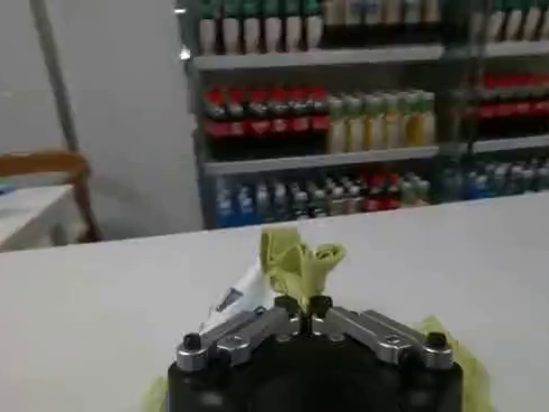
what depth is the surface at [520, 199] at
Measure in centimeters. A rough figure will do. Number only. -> 70
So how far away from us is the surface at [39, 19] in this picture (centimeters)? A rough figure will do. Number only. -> 160
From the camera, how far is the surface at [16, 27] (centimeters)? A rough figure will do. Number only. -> 161
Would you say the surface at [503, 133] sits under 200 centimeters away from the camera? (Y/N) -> Y
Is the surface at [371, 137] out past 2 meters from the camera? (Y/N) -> N
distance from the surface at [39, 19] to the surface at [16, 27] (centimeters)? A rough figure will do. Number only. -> 11
